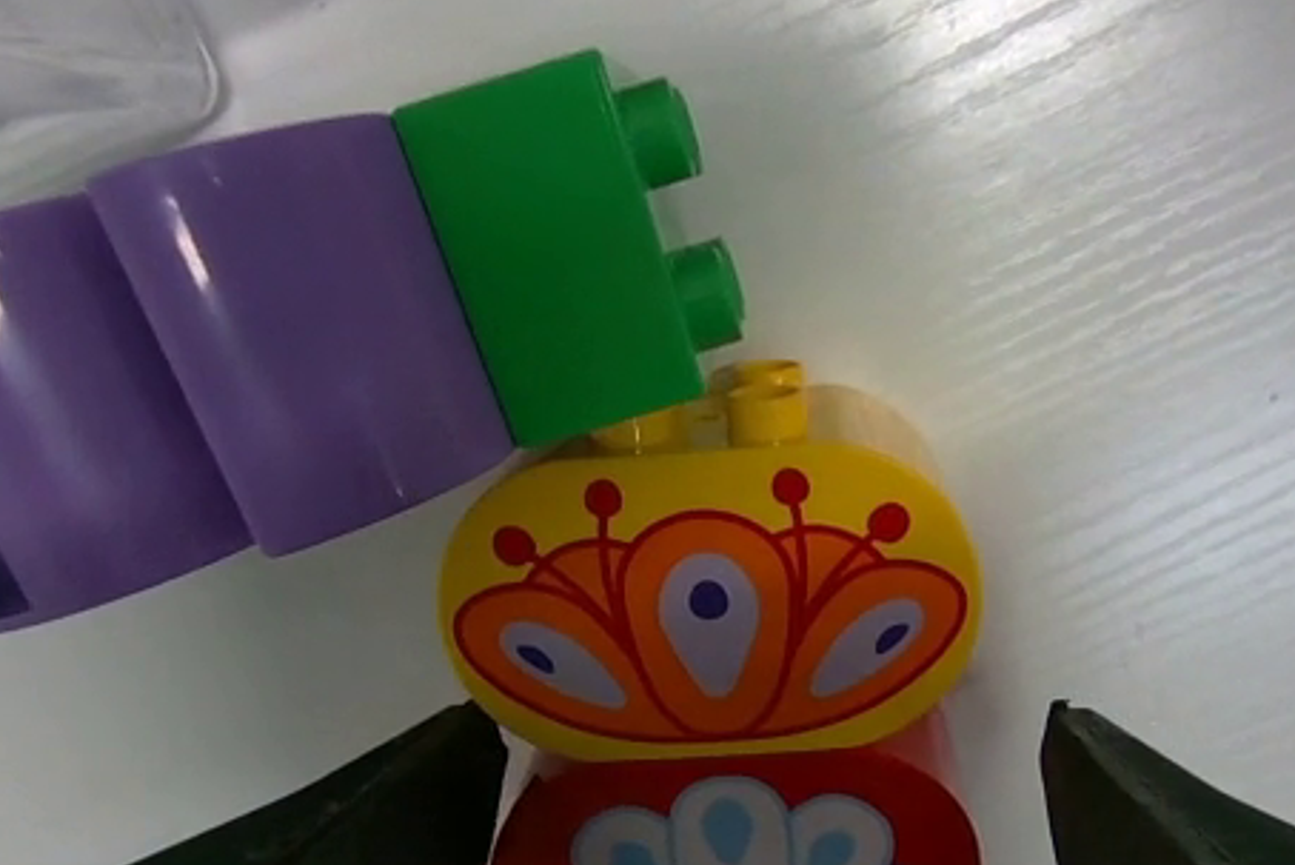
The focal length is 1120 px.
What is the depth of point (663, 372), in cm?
10.5
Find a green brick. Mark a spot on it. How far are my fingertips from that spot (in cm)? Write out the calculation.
Where the fingertips would meet: pixel (767, 728), depth ≈ 14.9 cm
Green brick: pixel (537, 167), depth ≈ 9.7 cm
Ahead = object depth - fingertip depth = 9.7 - 14.9 = -5.2 cm
Right of the fingertips ≈ -1.8 cm
Down from the fingertips ≈ -5.5 cm
Straight-line distance = sqrt(ahead^2 + right^2 + down^2) = sqrt((-5.2)^2 + (-1.8)^2 + (-5.5)^2) = 7.8 cm
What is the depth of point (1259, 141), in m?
0.140
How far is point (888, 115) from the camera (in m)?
0.139
